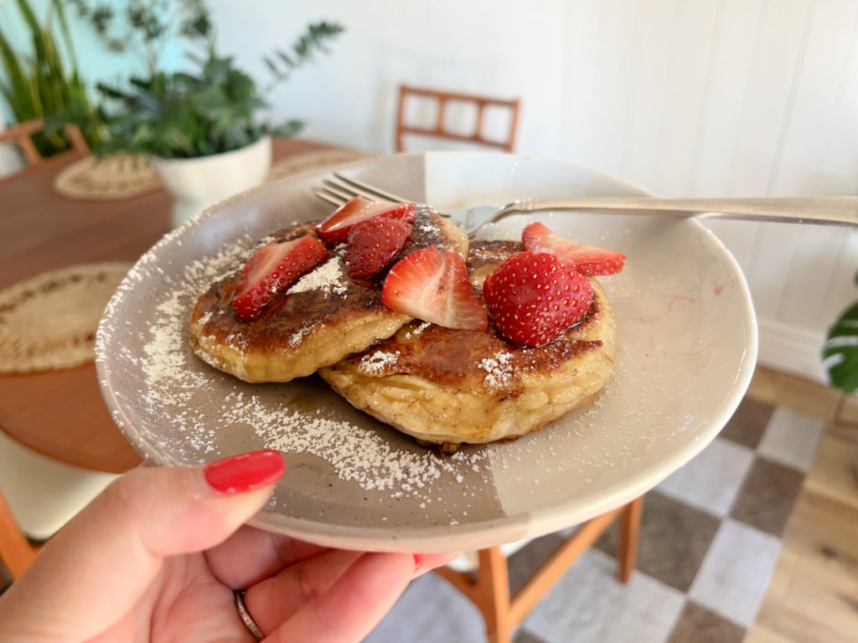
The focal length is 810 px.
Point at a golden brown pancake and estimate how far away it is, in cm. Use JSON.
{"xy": [478, 371], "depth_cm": 26.4}
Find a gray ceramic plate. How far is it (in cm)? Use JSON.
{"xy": [380, 460], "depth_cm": 25.6}
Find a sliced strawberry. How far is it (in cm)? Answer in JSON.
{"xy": [434, 290], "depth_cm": 27.8}
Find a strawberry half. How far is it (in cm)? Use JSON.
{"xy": [536, 297], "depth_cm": 26.9}
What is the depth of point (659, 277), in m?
0.320
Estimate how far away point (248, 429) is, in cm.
26.8
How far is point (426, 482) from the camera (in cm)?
24.7
